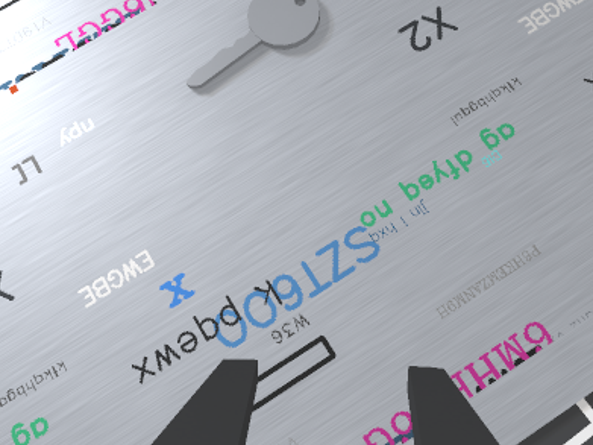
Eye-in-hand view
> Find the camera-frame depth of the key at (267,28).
27.7 cm
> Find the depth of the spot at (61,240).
26.4 cm
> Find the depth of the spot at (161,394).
24.7 cm
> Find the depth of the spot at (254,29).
27.7 cm
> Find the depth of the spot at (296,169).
26.4 cm
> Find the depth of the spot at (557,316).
24.2 cm
